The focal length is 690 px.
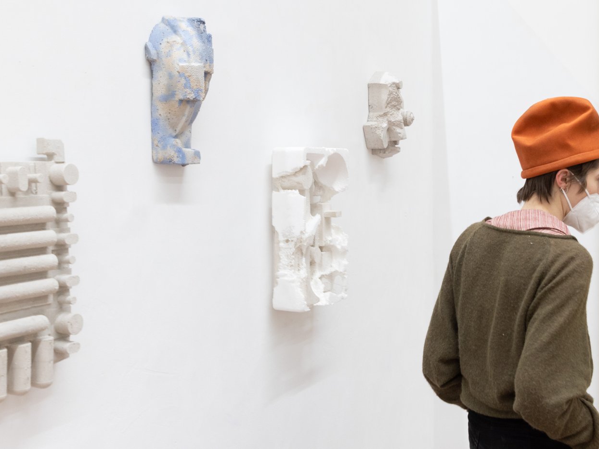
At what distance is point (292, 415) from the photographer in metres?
2.50

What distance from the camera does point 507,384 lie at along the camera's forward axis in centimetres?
172

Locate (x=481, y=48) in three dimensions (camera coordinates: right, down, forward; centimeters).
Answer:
(99, -96, 376)

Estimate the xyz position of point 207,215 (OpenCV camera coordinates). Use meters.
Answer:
(-0.27, -0.03, 2.06)

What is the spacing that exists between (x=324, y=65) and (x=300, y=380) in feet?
3.93

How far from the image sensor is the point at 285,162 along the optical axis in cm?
230

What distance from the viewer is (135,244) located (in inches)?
71.2

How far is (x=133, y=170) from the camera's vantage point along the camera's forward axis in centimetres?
180

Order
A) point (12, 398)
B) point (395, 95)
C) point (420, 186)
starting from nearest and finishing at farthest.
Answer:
point (12, 398) < point (395, 95) < point (420, 186)

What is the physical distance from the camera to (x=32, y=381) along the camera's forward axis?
4.84 ft

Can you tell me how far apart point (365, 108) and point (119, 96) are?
1.48 meters

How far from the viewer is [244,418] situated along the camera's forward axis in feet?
7.32

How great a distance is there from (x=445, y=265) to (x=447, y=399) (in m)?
1.78

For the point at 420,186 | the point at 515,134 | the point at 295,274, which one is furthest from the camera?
the point at 420,186

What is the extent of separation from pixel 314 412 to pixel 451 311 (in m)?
0.90

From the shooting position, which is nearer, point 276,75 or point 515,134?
point 515,134

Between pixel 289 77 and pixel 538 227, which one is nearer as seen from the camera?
pixel 538 227

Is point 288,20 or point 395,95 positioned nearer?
point 288,20

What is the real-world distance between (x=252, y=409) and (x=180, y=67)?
1.14 meters

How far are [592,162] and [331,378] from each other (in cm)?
136

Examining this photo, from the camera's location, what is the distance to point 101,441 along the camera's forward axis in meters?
1.72

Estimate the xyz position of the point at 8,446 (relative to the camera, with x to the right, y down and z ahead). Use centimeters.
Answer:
(-62, 48, 148)

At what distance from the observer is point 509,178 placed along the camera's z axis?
12.5 feet
